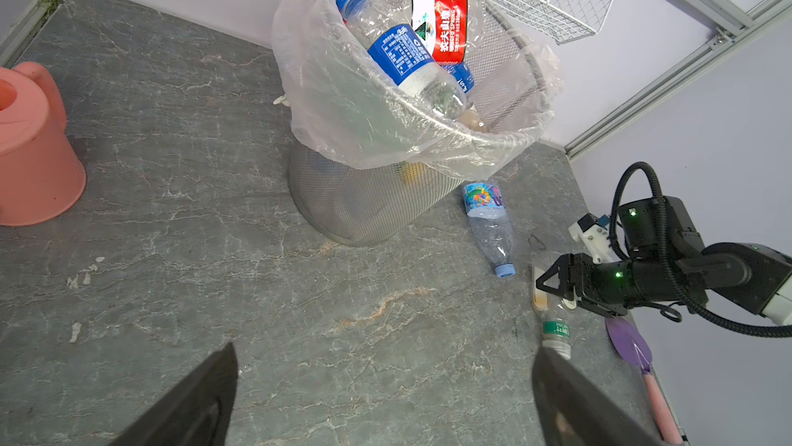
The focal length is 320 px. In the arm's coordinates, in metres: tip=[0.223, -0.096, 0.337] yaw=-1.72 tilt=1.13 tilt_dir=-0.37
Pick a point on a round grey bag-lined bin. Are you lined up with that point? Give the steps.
Round grey bag-lined bin: pixel (359, 203)
Going straight down, the gripper lands at: (243, 410)
Gap right in the picture ≈ 0.077 m
Gap up in the picture ≈ 0.194 m
Picture right, in the arm's axes = (cos(yaw), sin(yaw)) = (cos(-1.72), sin(-1.72)) = (-0.149, -0.989)
Picture up, in the arm's axes = (-sin(yaw), cos(yaw)) = (0.989, -0.149)
Move = gap right · picture right + gap up · picture up = 0.077 · (-0.149, -0.989) + 0.194 · (0.989, -0.149) = (0.180, -0.105) m
Target = tip + move = (0.223, -0.096) + (0.180, -0.105) = (0.403, -0.201) m
Length of the move = √(0.180² + (-0.105)²) = 0.208 m
Lined up (within 0.02 m)? 0.208 ≥ 0.02, so no
